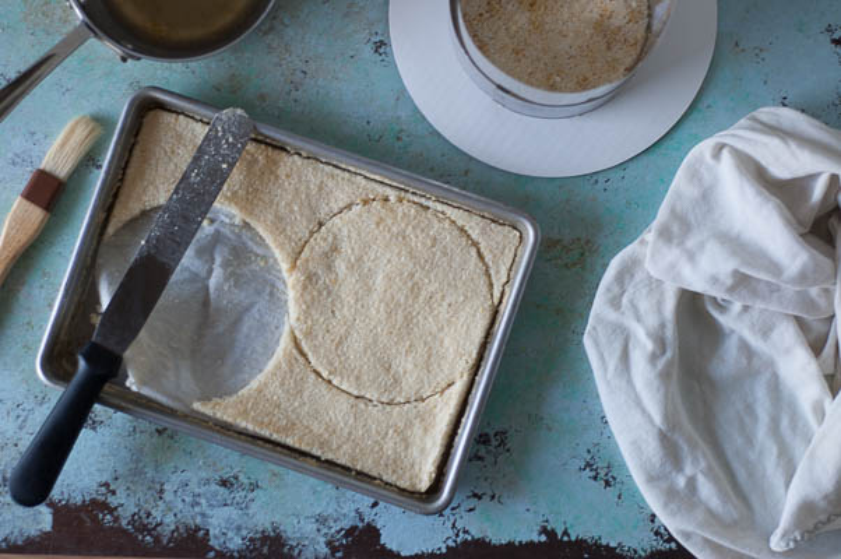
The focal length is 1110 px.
### Quick one: is the metal baking sheet pan at (141, 407) under 0.2 m wide? Yes or no?
no

### Set the gripper width for the spatula black handle at (62, 426): how wide is it?
0.025 m

### Longest side of the spatula black handle at (62, 426) — how long?
0.126 m

